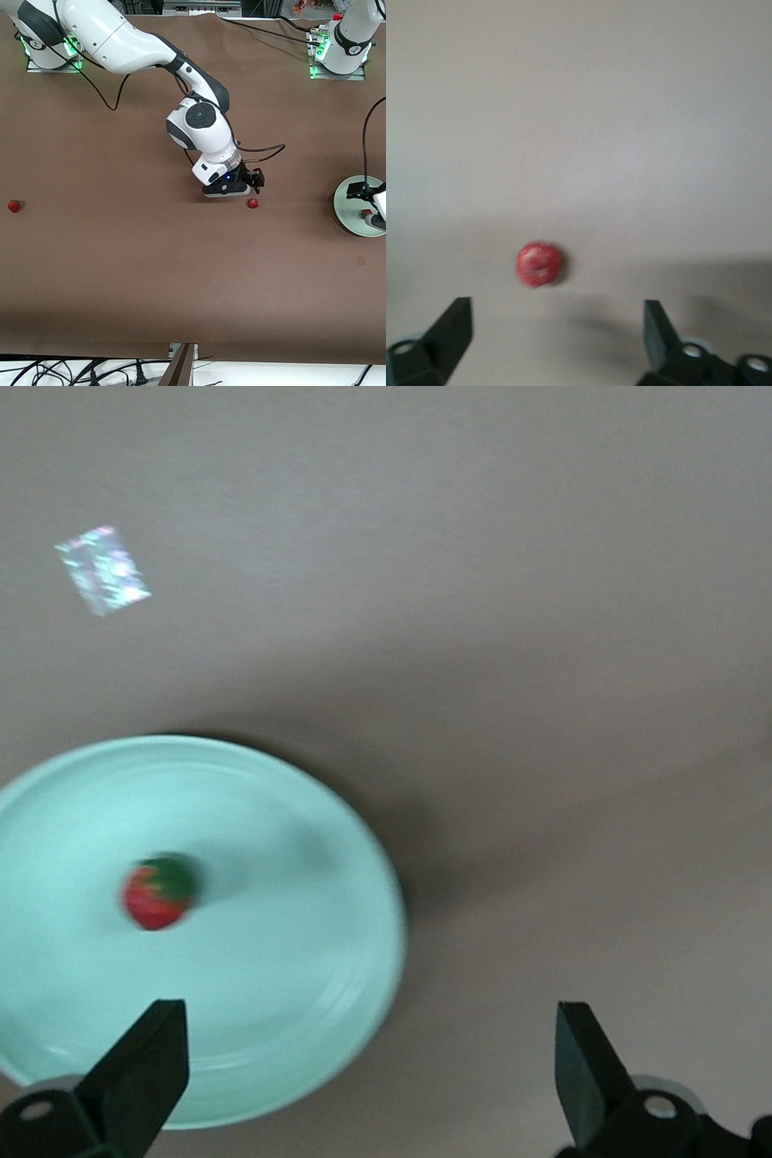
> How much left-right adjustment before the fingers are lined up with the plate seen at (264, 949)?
Left: 64 mm
